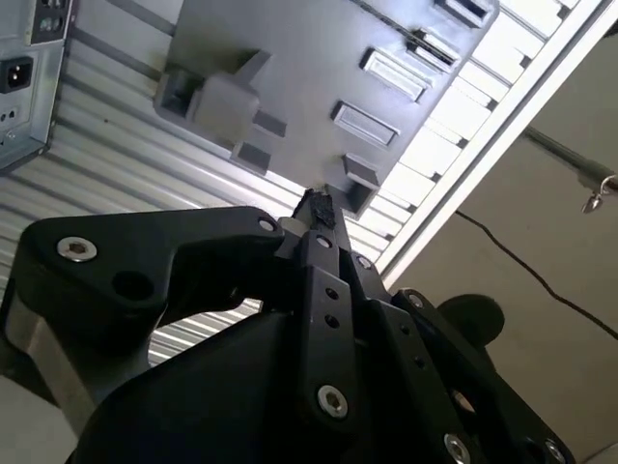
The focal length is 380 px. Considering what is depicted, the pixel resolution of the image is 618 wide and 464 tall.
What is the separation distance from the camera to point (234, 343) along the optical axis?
7.4 cm

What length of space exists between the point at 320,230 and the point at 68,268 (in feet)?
0.267

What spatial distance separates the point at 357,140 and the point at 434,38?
100 millimetres

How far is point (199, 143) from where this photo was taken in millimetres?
353

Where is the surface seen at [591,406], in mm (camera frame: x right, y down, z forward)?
(1439, 889, 1920)

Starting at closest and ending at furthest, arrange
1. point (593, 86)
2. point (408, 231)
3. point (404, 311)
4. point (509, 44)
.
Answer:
point (404, 311) → point (509, 44) → point (408, 231) → point (593, 86)

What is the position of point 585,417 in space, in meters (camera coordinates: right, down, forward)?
(1.443, 0.965, 1.966)

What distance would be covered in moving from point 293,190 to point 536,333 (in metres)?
1.673

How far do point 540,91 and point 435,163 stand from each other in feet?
0.338

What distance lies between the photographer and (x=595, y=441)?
2.090 metres

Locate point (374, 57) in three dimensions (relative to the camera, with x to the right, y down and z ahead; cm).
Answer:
(5.2, -13.6, 29.7)

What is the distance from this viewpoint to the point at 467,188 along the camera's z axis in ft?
1.233

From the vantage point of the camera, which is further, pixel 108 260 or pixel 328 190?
pixel 328 190

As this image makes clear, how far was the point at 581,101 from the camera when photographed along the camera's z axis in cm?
111.2

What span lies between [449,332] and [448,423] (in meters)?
0.041

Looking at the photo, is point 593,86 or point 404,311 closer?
point 404,311

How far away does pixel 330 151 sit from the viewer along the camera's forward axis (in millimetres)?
348

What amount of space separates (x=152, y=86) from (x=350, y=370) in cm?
32.7

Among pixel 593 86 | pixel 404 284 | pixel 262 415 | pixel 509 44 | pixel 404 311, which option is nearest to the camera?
pixel 262 415

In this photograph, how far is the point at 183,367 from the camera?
6.4cm

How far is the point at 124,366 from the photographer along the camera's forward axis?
0.217 feet

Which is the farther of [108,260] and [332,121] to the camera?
[332,121]

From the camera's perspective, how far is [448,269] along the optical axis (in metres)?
1.447
